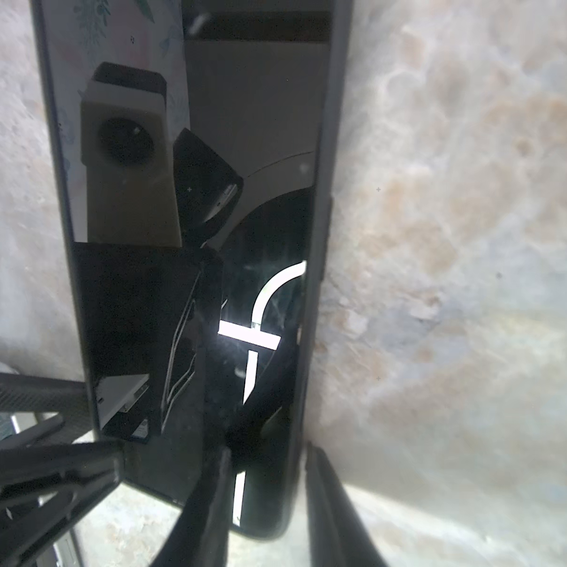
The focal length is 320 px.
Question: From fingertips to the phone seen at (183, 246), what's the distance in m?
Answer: ~0.065 m

